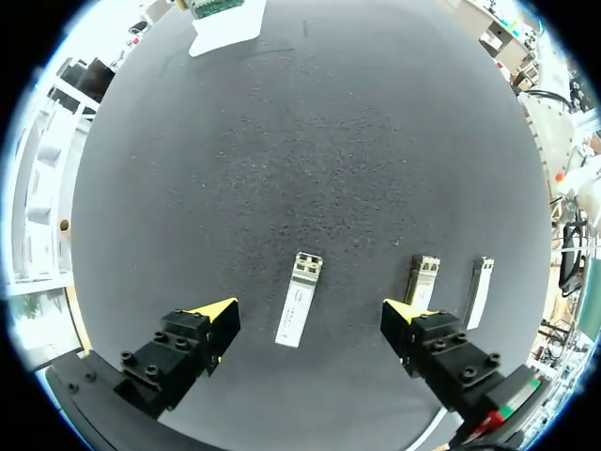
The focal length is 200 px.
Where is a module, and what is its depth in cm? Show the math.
Pixel: (298, 313)
Edge pixels: (286, 297), (311, 303)
Size in pixels = sqrt((311 - 286)^2 + (303 - 297)^2) = 26 px
Actual size: about 1.4 cm
Distance from the camera = focal length * actual size / size in pixels = 200 * 1.4 / 26 = 10.8 cm
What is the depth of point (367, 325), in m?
0.108
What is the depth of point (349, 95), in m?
0.116
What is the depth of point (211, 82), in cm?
11.8
